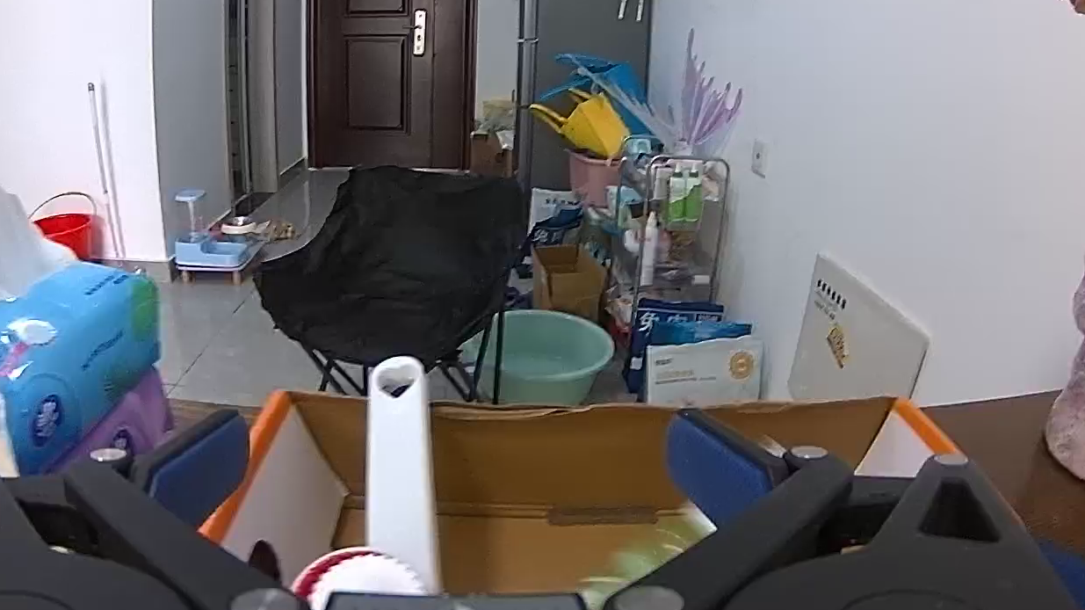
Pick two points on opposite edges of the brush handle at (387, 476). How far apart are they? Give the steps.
Actual span: about 2.7 cm
Endpoints: (364, 478), (432, 474)
Span in pixels = sqrt((432 - 364)^2 + (478 - 474)^2) = 68 px
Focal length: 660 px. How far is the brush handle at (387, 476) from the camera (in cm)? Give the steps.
Depth = focal length * actual span / span in pixels = 660 * 2.7 / 68 = 26.2 cm
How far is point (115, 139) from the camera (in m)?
2.339
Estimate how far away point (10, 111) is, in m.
2.285
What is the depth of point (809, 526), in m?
0.073
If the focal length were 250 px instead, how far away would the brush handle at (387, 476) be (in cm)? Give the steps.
Depth = focal length * actual span / span in pixels = 250 * 2.7 / 68 = 9.9 cm
